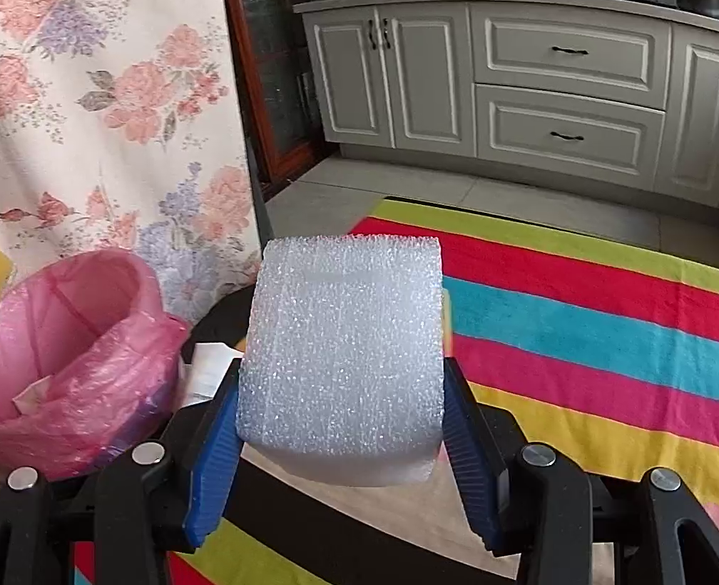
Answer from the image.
> farther from camera: the striped tablecloth located at (662,362) or the white foam block located at (345,341)? Tell me briefly.
My answer is the striped tablecloth.
> What's the depth of the spot at (72,285) in this frame? [mm] Tell me briefly.
I'd estimate 420 mm.
> Tell me how far it is between the white foam block located at (345,341) and the spot at (448,376). [mm] Tell me briefly.
That's roughly 27 mm.
> How much distance lies between the spot at (668,318) and the striped tablecloth located at (662,362), point to point? [mm] Tell me briefly.
Best guess: 55 mm.
> How far does the spot at (455,538) lie from the point of view of this shot? [mm] Tell me briefly.
About 234 mm.
